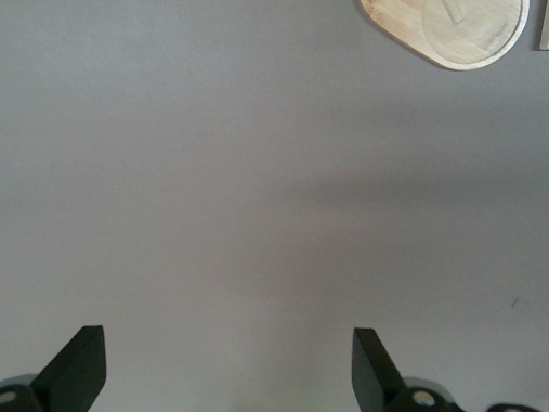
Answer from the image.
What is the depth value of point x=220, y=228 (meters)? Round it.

0.60 m.

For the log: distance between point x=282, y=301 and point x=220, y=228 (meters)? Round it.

0.15 m.

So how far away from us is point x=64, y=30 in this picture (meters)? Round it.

0.52 m.

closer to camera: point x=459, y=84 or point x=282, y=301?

Point x=459, y=84.

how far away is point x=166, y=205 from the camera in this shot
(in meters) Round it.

0.59 m.

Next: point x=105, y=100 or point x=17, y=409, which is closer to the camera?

Point x=17, y=409.

